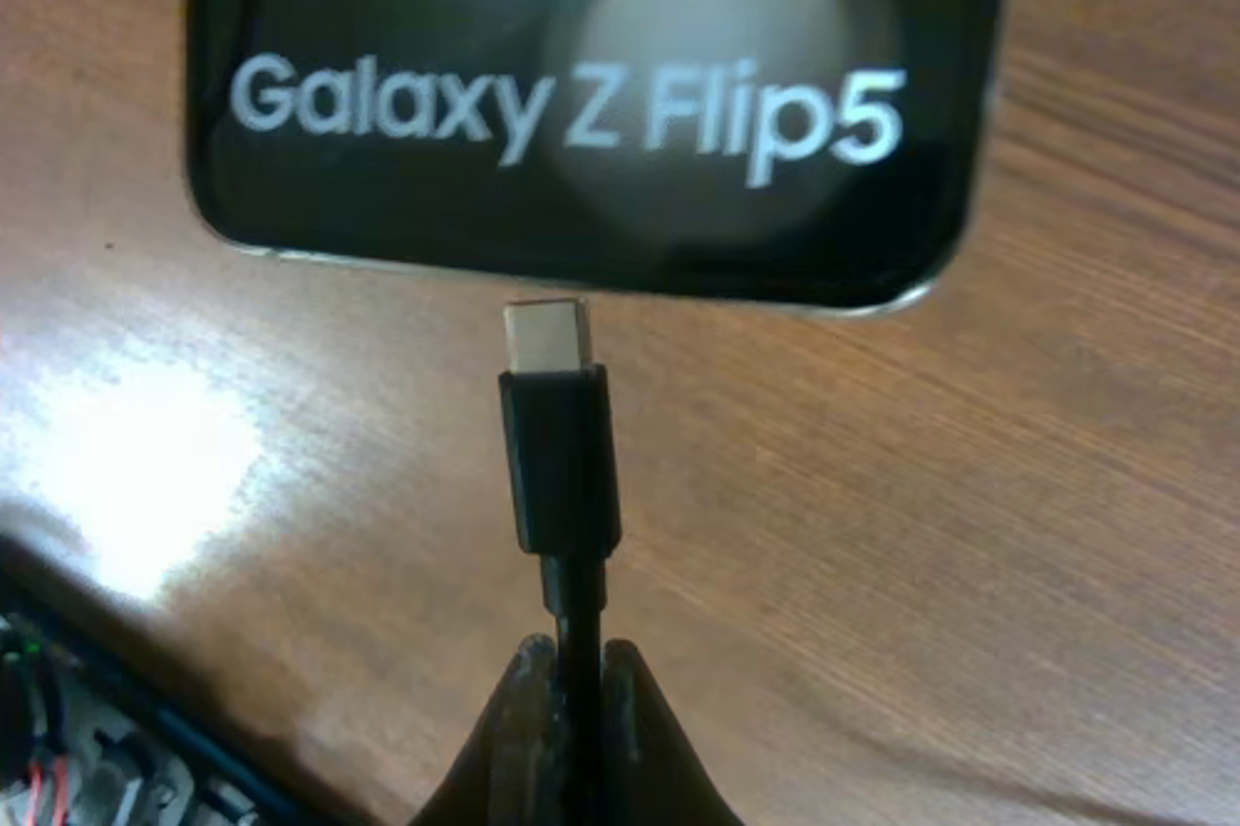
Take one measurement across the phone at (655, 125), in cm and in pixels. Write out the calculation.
Real size ≈ 6.8 cm
Endpoints: (187, 125), (983, 125)
Apparent size = 983 − 187 = 796 px
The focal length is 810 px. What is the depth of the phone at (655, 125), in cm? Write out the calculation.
Depth = focal length × real size ÷ apparent size = 810 × 6.8 ÷ 796 = 6.9 cm
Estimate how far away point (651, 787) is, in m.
0.060
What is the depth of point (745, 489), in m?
0.277
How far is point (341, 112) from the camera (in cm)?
7.0
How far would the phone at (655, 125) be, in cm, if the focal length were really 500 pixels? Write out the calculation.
Depth = focal length × real size ÷ apparent size = 500 × 6.8 ÷ 796 = 4.3 cm
